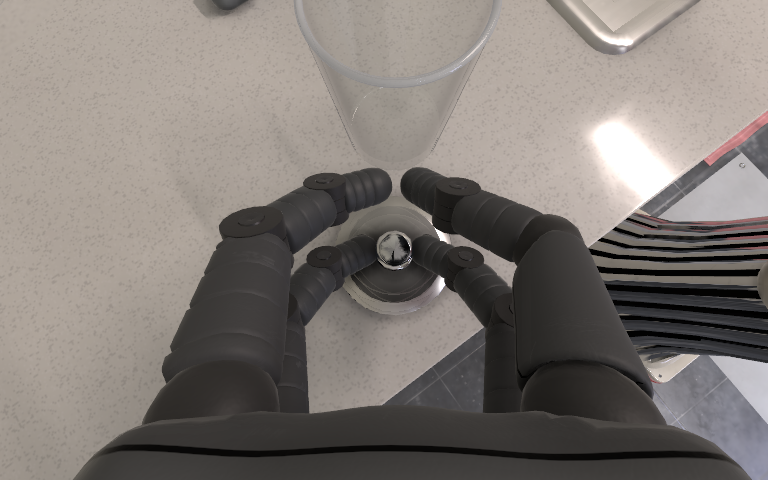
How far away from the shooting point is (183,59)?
0.684ft

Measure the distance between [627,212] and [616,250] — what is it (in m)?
0.72

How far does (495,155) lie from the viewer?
192 millimetres

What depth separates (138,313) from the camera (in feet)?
0.60

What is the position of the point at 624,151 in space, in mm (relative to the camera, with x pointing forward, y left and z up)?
(191, -164, 60)

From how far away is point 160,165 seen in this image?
0.20m

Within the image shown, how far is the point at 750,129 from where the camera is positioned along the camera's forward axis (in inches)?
44.46

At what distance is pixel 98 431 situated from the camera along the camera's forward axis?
17.3cm

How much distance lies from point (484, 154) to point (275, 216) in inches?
6.25

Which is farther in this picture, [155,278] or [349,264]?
[155,278]

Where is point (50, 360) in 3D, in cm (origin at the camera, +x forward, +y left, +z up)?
(18.0, 21.5, -7.8)

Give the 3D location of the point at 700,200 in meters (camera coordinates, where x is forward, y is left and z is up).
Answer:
(1.097, -1.243, 0.155)

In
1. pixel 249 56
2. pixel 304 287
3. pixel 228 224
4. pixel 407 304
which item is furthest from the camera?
pixel 249 56

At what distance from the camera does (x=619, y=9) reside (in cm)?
20.3

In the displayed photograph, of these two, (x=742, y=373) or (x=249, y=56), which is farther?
(x=742, y=373)

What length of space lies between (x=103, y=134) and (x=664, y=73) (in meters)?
0.40

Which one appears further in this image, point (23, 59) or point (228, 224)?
point (23, 59)

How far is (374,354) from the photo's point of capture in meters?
0.18

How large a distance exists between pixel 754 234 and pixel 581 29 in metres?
0.66

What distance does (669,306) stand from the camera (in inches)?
24.48

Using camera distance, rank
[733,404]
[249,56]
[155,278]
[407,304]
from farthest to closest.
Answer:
1. [733,404]
2. [249,56]
3. [155,278]
4. [407,304]

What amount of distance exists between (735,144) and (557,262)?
1.78m

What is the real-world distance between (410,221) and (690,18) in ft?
0.86
